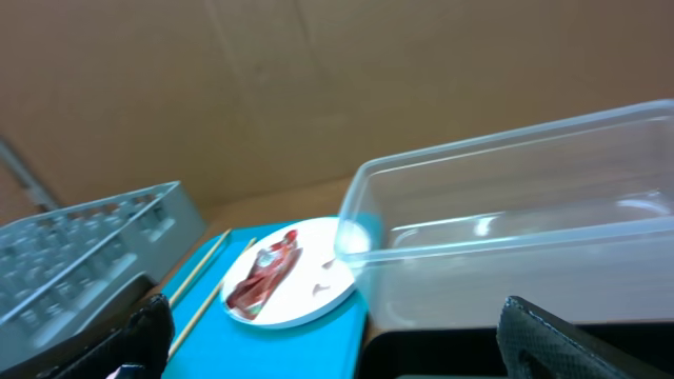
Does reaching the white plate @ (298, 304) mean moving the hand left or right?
left
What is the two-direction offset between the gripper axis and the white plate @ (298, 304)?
left 40 mm; down 200 mm
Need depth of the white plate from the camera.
373 mm
